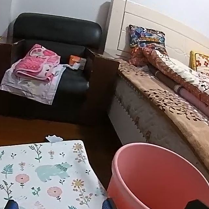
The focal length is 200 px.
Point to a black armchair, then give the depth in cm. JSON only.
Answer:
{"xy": [57, 62], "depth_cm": 145.9}

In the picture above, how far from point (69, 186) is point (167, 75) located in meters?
1.186

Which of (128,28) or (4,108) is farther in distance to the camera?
(128,28)

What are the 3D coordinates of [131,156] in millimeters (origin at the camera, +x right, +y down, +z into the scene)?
(58, 106, 407)

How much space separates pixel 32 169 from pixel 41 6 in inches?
72.69

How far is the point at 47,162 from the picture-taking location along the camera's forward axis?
1.086 ft

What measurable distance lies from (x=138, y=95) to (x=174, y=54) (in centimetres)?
118.3

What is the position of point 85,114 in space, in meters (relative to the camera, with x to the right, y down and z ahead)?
(-0.139, 0.071, 1.455)

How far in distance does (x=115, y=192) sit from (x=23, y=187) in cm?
14.4

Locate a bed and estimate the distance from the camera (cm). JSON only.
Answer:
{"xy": [194, 115], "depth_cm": 85.0}

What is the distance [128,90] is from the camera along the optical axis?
1259mm

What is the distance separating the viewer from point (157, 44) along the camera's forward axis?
1.834 meters

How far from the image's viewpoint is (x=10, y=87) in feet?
3.993

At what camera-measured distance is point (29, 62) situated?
4.183 feet

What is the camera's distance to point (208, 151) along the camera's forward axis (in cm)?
58.7

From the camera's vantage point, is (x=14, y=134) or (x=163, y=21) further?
(x=163, y=21)

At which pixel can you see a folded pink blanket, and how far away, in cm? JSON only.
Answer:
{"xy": [35, 62], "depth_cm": 128.1}

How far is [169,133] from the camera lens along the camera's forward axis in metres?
0.791

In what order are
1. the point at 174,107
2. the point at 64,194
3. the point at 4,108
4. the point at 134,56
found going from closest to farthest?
the point at 64,194, the point at 174,107, the point at 4,108, the point at 134,56

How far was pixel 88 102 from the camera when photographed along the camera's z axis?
1422mm
